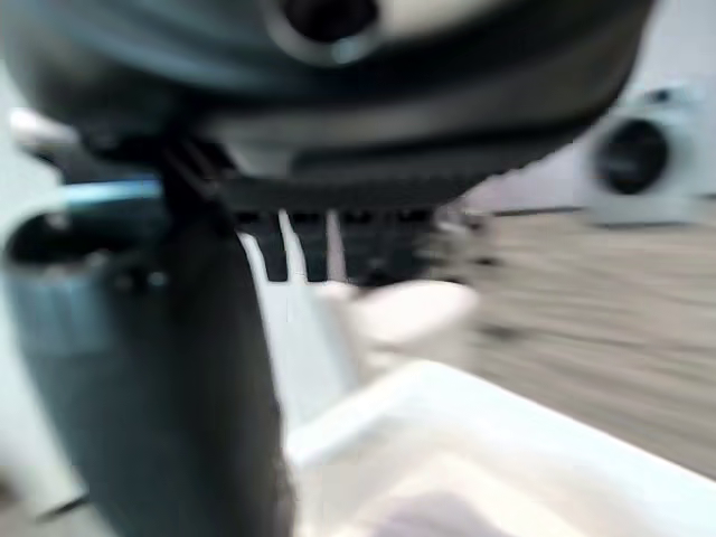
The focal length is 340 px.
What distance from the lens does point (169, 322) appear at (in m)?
0.056

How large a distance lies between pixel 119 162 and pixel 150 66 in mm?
18

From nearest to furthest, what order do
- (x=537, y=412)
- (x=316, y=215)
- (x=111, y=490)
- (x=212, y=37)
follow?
1. (x=212, y=37)
2. (x=111, y=490)
3. (x=316, y=215)
4. (x=537, y=412)

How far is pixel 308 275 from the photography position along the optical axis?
0.117 metres

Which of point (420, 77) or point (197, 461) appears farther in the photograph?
point (197, 461)

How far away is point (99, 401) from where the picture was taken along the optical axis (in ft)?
0.180

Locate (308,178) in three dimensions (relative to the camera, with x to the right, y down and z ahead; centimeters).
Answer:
(-0.9, -1.9, 6.2)

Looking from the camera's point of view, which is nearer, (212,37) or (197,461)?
(212,37)

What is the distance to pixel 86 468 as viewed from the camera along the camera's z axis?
0.059 meters

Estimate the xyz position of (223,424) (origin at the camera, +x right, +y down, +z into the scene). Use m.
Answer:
(-0.027, 0.029, 0.067)

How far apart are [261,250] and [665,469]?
306 mm

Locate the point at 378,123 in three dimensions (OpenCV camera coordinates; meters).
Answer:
(0.003, -0.023, 0.050)

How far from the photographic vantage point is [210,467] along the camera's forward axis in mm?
67

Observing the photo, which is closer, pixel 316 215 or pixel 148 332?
pixel 148 332

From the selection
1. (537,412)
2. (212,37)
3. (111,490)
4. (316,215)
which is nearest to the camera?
(212,37)

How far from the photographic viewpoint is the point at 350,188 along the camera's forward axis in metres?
0.074

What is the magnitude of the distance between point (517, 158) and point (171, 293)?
0.209 ft

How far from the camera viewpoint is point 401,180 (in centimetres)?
6.8

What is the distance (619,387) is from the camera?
36.82 inches

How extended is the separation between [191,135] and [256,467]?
7.0 centimetres

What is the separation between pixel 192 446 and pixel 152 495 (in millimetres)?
12

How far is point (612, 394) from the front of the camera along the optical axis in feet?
3.036
